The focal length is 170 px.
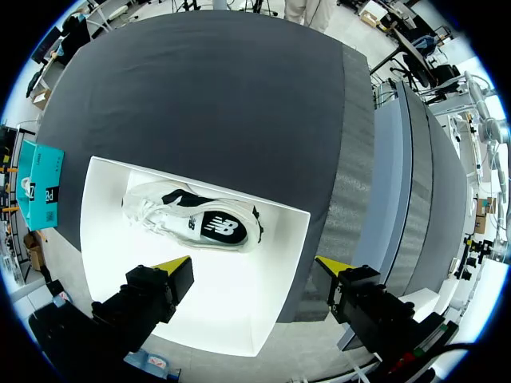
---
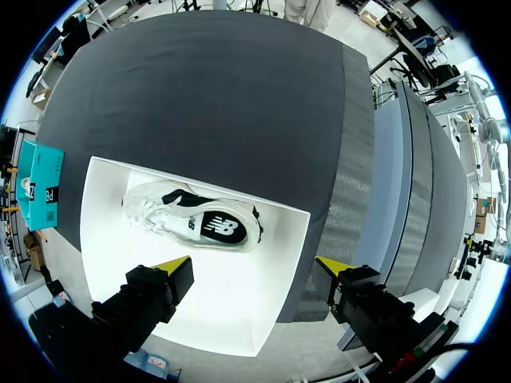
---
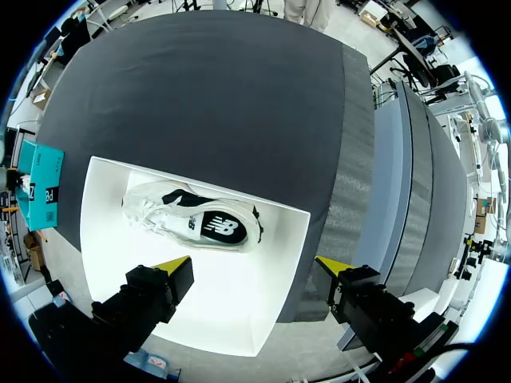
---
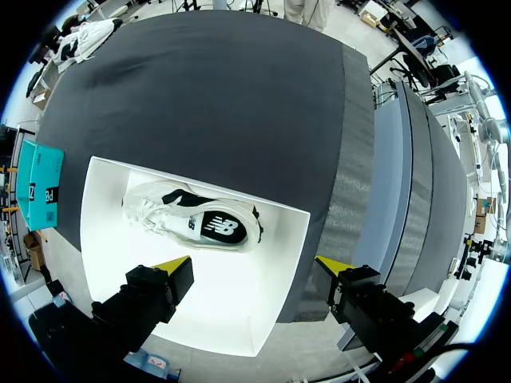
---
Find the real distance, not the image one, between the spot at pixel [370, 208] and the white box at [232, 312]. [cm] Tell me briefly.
Roughly 66.7 centimetres.
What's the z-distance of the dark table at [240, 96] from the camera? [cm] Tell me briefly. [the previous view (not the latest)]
Estimated at 34.7 centimetres.
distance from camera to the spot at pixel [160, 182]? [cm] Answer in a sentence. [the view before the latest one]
I'd estimate 30.4 centimetres.
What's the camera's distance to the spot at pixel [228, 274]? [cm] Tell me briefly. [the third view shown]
34.7 centimetres from the camera.
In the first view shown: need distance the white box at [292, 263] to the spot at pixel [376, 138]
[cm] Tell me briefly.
Approximately 77.4 centimetres.
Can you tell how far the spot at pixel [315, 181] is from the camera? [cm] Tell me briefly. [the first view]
Estimated at 36.7 centimetres.
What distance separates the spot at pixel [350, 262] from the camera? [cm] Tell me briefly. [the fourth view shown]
About 38.9 centimetres.
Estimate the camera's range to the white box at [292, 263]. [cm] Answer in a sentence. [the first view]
The white box at [292, 263] sits about 22.7 centimetres away.
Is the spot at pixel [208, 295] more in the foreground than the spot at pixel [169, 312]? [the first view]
No
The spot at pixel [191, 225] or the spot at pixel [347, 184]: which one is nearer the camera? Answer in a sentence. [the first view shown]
That's the spot at pixel [191, 225].
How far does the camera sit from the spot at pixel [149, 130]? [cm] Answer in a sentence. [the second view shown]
I'd estimate 32.7 centimetres.
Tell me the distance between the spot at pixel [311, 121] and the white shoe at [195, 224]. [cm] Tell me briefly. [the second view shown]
roughly 34.0 centimetres
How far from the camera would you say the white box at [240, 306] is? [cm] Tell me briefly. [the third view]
Somewhere near 34.9 centimetres.
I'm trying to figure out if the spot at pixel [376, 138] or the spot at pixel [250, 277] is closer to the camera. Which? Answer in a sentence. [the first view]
Pretty sure it's the spot at pixel [250, 277].
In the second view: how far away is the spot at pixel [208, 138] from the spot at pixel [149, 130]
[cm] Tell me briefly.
roughly 15.5 centimetres
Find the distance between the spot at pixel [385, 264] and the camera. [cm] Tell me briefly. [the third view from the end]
Approximately 45.5 centimetres.
